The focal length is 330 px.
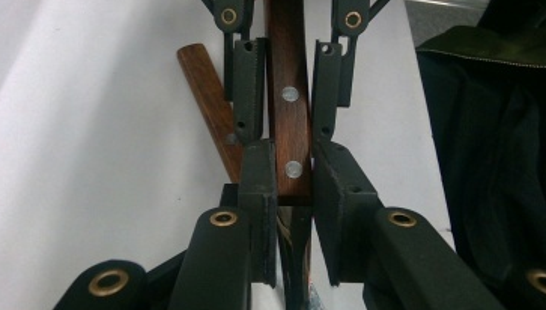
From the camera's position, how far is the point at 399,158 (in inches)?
6.85

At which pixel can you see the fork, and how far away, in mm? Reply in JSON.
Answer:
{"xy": [286, 56], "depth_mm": 101}

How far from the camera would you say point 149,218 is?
0.478ft

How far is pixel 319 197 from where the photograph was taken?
0.288 feet

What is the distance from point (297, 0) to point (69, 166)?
0.126m

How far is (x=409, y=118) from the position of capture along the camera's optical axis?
185mm

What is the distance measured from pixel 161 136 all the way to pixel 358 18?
0.107m

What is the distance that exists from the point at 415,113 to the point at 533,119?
0.126 m

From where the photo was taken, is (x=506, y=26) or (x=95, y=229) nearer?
(x=95, y=229)

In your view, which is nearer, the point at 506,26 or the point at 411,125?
the point at 411,125

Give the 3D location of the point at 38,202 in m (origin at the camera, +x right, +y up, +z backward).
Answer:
(-0.105, -0.021, -0.142)

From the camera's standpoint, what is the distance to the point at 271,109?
0.101 m

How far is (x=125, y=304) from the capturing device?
0.051m

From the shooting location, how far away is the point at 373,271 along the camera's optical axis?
72 millimetres

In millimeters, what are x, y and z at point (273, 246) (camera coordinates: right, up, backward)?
(0, -21, -76)

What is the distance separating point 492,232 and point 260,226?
0.216 m

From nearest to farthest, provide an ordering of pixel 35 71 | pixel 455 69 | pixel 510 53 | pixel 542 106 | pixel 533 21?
pixel 35 71, pixel 542 106, pixel 510 53, pixel 455 69, pixel 533 21

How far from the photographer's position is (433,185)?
17.0cm
